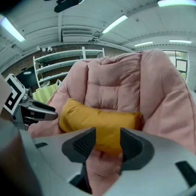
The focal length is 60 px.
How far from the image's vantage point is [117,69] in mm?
285

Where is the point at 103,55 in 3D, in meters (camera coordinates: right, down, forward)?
(0.203, -2.088, 2.434)

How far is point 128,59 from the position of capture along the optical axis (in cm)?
25.3

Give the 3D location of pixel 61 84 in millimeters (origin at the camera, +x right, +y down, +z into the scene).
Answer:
(-257, -94, 377)

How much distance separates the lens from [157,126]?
91mm

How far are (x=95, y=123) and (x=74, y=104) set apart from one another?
13.5 cm

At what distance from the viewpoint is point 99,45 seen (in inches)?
106.61

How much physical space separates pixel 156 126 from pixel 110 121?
144mm

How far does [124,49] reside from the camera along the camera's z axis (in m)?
3.219

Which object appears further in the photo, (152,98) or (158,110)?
(152,98)

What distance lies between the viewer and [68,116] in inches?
9.70

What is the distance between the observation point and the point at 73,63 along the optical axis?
7.733ft

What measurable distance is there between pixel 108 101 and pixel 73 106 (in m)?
0.182

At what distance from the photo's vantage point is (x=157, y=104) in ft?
0.438

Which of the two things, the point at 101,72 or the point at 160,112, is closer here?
the point at 160,112

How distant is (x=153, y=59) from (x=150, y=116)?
0.254 meters

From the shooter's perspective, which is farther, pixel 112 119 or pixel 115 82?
pixel 115 82
